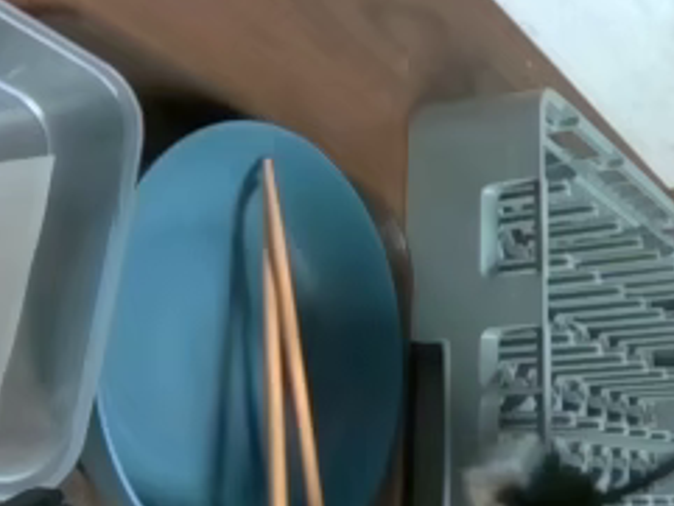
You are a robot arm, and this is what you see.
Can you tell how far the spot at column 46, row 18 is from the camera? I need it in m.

0.409 m

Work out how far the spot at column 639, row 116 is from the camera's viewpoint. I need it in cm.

97.3 cm

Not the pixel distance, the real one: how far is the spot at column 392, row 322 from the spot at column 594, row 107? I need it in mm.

561 mm

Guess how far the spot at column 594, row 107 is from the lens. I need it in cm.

96.3 cm

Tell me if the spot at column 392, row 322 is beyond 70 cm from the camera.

No

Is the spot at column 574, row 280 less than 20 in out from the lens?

No

